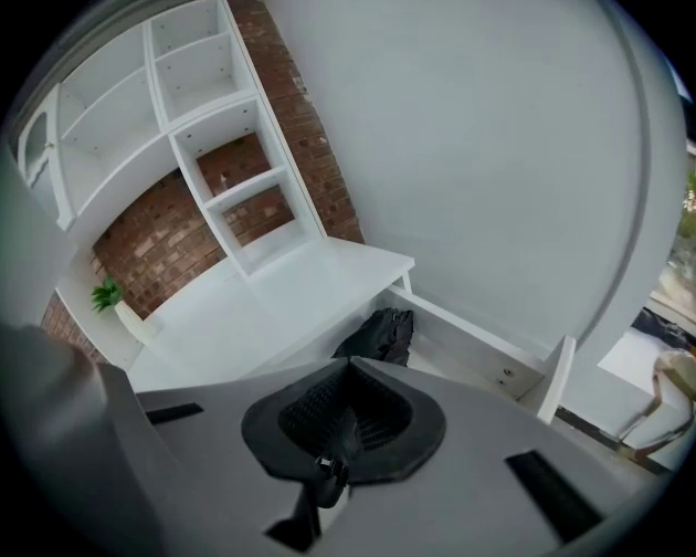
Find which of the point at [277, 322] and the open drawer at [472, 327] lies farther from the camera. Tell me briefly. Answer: The point at [277, 322].
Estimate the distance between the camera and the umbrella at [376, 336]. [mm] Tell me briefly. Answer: It's roughly 235 mm from the lens.
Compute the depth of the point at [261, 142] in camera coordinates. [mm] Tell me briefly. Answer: Roughly 496 mm.
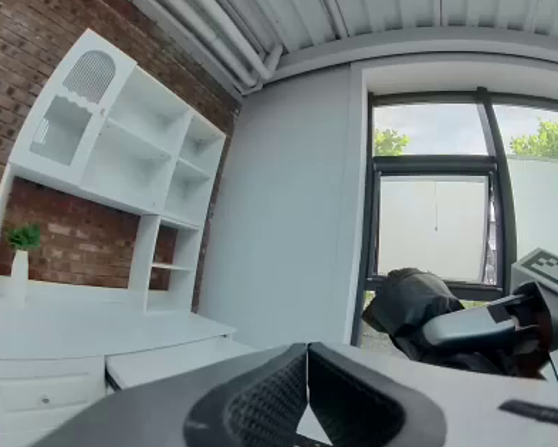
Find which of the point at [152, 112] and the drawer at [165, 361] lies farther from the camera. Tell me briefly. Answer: The point at [152, 112].
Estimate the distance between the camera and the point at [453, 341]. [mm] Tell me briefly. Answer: It's roughly 115 mm from the lens.
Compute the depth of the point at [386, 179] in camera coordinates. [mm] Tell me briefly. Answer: Roughly 1513 mm.
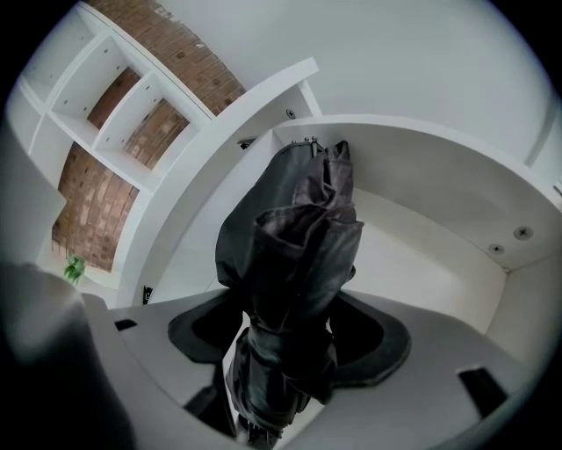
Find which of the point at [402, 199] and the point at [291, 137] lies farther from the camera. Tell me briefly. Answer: The point at [291, 137].
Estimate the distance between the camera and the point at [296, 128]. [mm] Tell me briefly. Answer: It's roughly 116 mm from the lens.
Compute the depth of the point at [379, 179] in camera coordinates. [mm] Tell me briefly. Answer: Roughly 101 mm.
